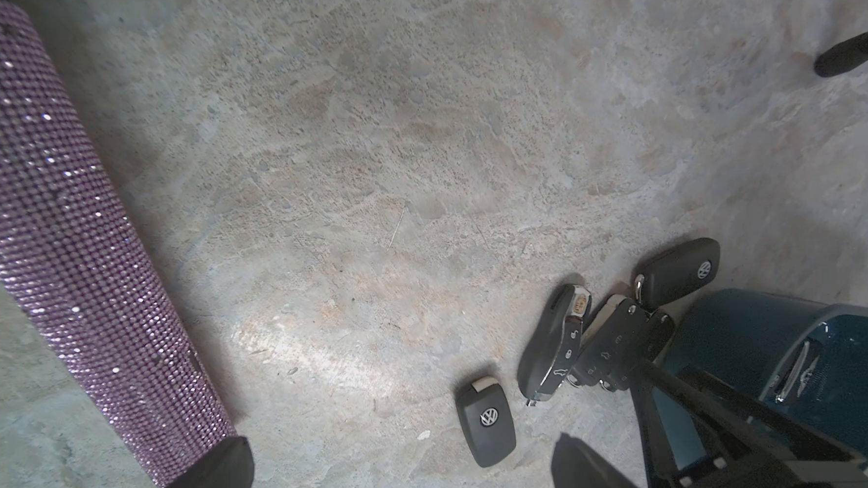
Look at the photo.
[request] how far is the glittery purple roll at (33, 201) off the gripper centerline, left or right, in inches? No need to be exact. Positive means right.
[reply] -4
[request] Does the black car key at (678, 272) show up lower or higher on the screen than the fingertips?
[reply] higher
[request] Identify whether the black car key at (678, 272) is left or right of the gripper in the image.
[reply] right
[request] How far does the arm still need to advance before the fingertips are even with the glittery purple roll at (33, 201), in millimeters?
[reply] 35
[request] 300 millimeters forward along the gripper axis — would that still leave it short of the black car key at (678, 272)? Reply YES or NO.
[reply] NO
